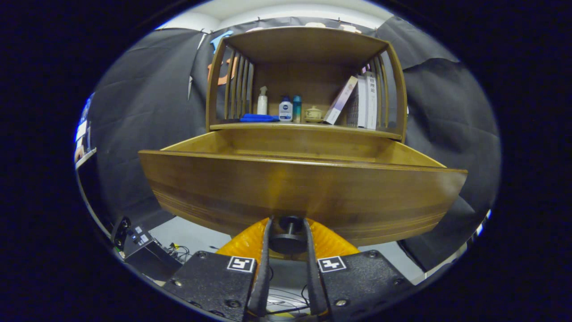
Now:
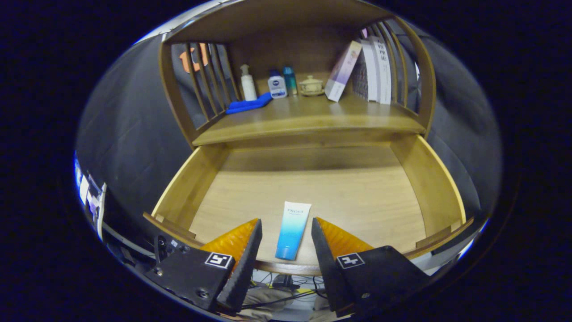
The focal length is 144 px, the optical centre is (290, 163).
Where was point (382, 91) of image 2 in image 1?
[369, 117]
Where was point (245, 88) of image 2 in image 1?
[259, 106]
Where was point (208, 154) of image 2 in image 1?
[218, 141]
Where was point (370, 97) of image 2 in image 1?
[359, 124]
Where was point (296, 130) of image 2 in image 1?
[301, 126]
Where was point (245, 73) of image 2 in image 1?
[262, 94]
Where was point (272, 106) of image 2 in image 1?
[279, 122]
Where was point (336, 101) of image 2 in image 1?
[332, 123]
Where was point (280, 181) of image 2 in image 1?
hidden
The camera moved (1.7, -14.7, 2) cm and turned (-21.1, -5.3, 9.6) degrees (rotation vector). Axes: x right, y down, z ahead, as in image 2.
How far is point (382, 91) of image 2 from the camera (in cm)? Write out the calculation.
Match in image 1: (369, 117)
Lens distortion: too large to triangulate
Depth ≈ 28.9 cm
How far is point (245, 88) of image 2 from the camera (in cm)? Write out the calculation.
Match in image 1: (259, 106)
Lens distortion: too large to triangulate
Depth ≈ 45.3 cm
